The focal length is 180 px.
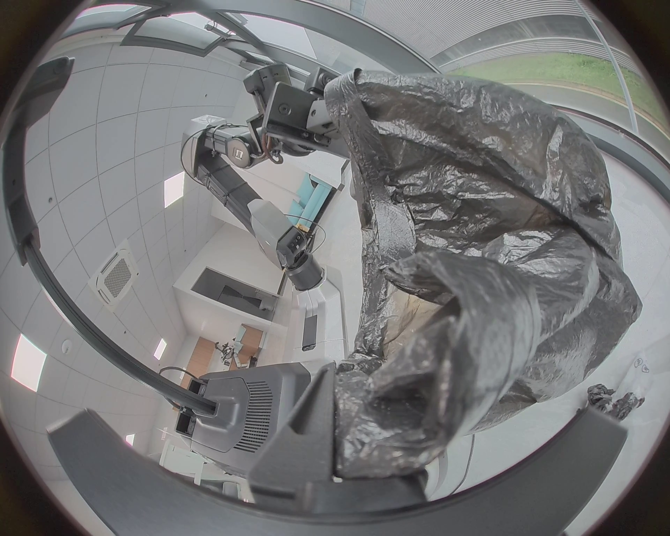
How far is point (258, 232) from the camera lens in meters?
0.37

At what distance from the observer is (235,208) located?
1.106 feet

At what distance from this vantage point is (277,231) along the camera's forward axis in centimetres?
37.6

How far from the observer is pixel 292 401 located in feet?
0.68

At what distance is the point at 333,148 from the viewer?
174 millimetres

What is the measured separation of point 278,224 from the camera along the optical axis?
37.8 centimetres

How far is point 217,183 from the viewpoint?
1.022 feet

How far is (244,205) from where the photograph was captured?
34.2 cm
